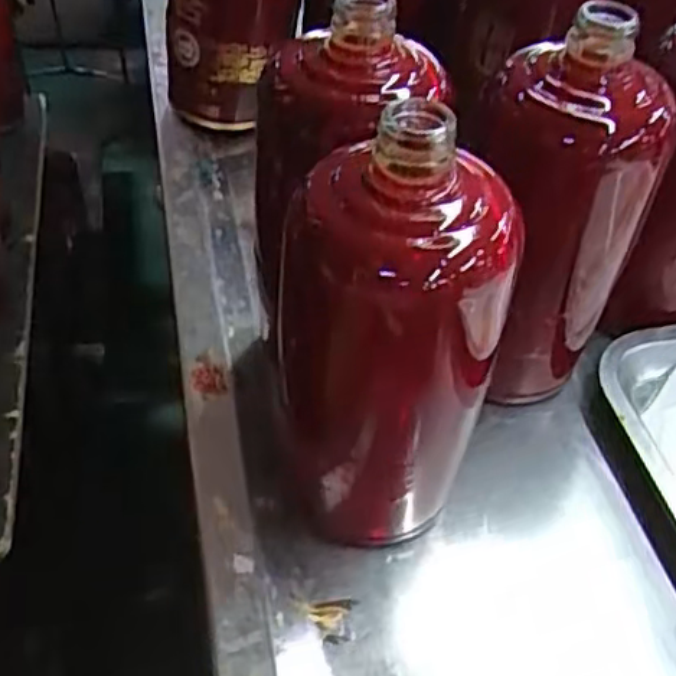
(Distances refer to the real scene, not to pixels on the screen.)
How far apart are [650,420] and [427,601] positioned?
0.160m

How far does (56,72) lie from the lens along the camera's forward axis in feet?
7.194

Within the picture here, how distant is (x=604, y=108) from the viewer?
34.4 centimetres

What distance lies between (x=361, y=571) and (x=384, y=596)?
1.6cm

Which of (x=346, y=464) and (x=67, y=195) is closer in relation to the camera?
(x=346, y=464)

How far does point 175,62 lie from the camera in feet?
1.942

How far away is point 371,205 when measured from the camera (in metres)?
0.277

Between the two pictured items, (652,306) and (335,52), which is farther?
(652,306)

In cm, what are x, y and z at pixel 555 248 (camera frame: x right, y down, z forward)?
(9.9, -4.1, 38.5)

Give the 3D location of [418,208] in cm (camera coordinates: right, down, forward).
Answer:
(2.6, -4.2, 27.4)

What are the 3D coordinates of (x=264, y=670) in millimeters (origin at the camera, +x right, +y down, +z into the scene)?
(-28, 129, 330)

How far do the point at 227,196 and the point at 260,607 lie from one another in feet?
0.972

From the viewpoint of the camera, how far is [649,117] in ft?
1.132

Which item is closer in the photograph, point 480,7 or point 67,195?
point 480,7

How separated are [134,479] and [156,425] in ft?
0.679

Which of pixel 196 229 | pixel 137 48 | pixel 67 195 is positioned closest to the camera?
pixel 196 229

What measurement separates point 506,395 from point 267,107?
0.186 metres

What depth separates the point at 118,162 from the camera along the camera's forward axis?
1.834 metres

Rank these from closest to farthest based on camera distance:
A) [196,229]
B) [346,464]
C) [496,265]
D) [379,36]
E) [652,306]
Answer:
[496,265], [379,36], [346,464], [652,306], [196,229]

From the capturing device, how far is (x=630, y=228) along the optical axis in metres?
0.381

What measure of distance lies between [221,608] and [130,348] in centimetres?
105.0

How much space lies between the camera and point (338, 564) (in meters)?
0.374

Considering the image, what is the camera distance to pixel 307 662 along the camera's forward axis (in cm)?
33.5
